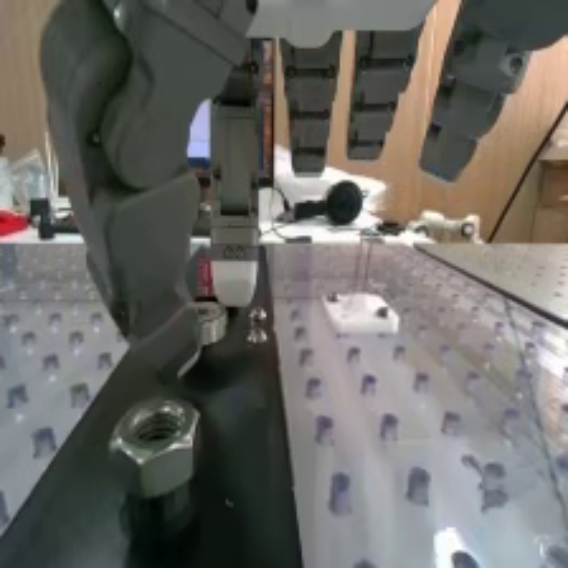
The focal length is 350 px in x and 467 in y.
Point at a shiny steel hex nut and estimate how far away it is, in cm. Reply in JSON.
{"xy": [153, 447], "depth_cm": 7.4}
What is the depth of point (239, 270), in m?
0.146
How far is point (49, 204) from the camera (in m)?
1.010
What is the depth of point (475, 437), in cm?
12.2
